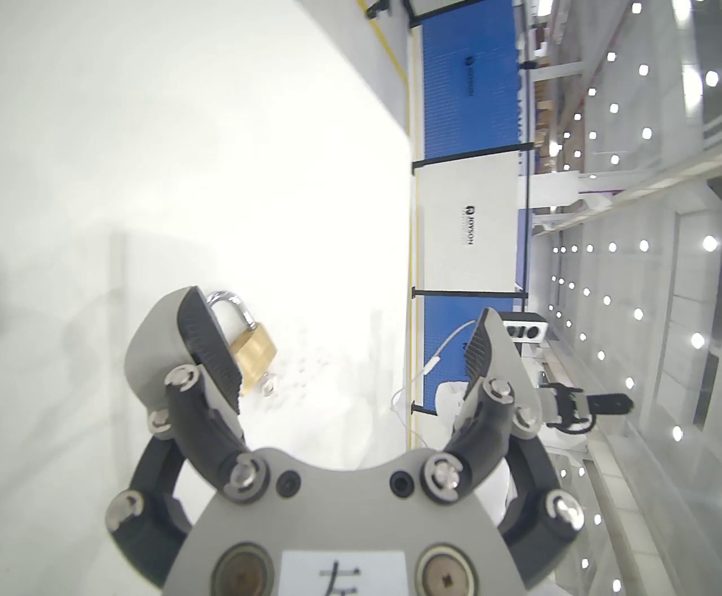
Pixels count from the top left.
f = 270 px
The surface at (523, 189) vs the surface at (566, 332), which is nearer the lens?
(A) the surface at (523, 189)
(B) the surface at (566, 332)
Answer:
(A)
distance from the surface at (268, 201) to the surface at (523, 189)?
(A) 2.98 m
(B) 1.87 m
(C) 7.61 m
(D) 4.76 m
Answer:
(A)
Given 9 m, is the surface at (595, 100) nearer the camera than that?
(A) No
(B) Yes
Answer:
(B)
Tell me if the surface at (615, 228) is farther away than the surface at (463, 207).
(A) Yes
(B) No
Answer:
(A)
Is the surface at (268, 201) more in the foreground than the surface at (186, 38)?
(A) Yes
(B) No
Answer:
(B)
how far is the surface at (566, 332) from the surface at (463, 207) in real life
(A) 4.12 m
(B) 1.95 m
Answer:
(A)
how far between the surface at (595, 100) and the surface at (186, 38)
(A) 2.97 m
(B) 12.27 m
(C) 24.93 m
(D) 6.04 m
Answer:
(D)
